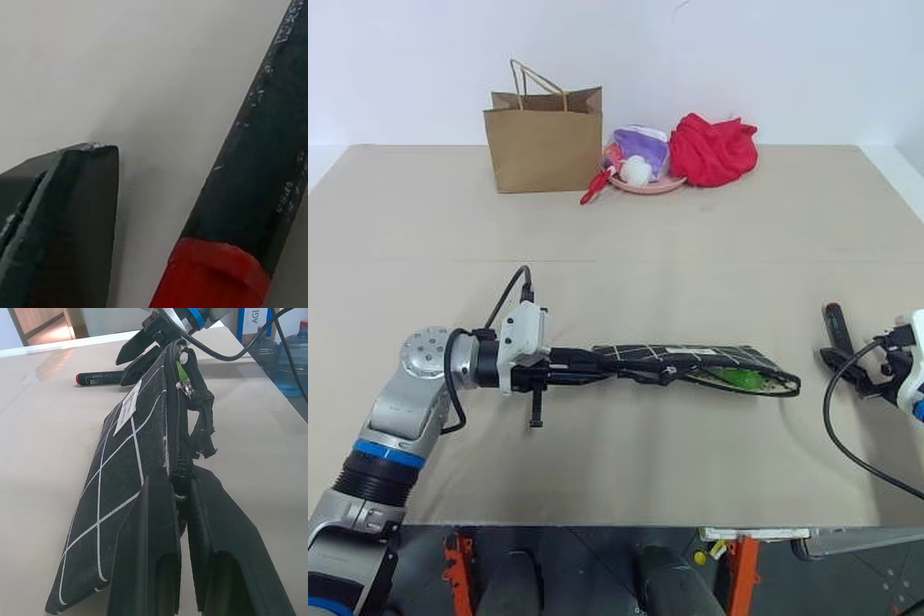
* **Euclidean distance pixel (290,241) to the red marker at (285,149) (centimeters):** 1.9
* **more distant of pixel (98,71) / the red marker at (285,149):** pixel (98,71)
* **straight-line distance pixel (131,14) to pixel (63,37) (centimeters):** 1.6
